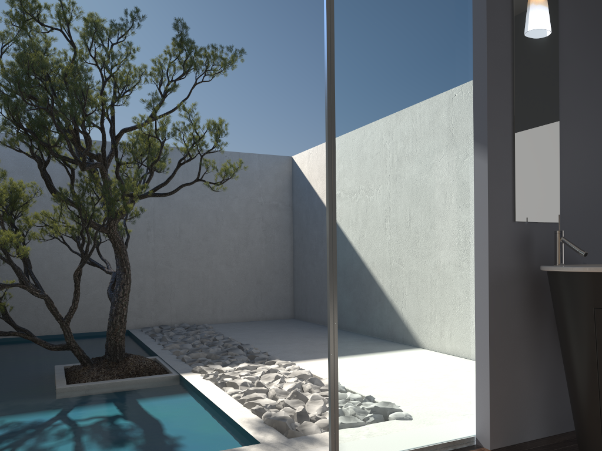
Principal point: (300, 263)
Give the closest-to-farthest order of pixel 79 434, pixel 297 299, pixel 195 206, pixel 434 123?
pixel 434 123, pixel 79 434, pixel 195 206, pixel 297 299

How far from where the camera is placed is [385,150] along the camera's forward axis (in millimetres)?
2585

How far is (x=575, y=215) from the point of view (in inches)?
119

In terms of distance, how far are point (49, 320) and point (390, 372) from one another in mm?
6061

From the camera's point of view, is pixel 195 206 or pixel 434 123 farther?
pixel 195 206

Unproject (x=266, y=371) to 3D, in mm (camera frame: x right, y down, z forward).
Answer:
(-303, 956, 4587)

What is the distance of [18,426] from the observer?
3394 mm

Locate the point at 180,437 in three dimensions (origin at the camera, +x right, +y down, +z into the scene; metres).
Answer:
(-0.73, 1.06, 3.16)

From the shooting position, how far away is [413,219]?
266 centimetres

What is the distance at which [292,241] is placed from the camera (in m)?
8.83

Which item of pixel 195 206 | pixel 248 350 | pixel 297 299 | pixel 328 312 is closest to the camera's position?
pixel 328 312

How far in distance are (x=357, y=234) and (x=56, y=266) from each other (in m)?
6.00

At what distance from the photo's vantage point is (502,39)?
2773 mm

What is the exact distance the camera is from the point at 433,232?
2719mm

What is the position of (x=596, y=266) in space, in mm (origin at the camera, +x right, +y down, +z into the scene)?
(1310, 16, 2306)

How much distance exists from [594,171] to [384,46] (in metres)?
1.53

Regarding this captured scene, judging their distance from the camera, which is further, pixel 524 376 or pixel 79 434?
pixel 79 434

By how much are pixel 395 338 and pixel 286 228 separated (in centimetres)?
628

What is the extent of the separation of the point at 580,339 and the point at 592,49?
1.81 meters

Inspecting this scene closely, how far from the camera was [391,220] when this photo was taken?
260cm

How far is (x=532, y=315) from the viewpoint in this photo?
2.88 metres

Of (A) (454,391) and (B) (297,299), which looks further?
(B) (297,299)

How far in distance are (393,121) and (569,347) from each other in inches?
55.1
